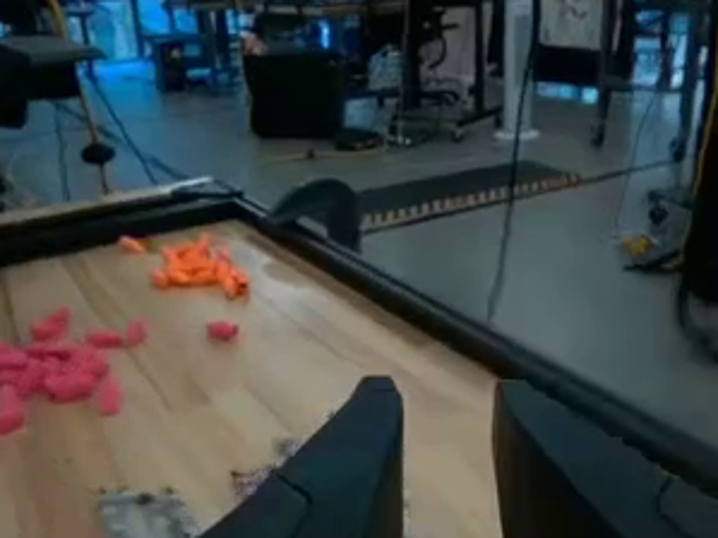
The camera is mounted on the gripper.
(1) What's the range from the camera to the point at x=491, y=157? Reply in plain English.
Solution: The point at x=491, y=157 is at a depth of 410.6 centimetres.
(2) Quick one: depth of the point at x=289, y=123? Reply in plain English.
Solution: The estimated depth of the point at x=289, y=123 from the camera is 478.2 centimetres.
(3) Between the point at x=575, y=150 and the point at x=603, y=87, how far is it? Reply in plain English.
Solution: The estimated distance from the point at x=575, y=150 to the point at x=603, y=87 is 37.4 centimetres.
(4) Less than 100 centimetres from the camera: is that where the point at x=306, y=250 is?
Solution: yep
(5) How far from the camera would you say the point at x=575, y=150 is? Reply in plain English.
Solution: From the viewpoint of this photo, the point at x=575, y=150 is 426.5 centimetres away.
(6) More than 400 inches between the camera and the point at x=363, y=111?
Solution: nope
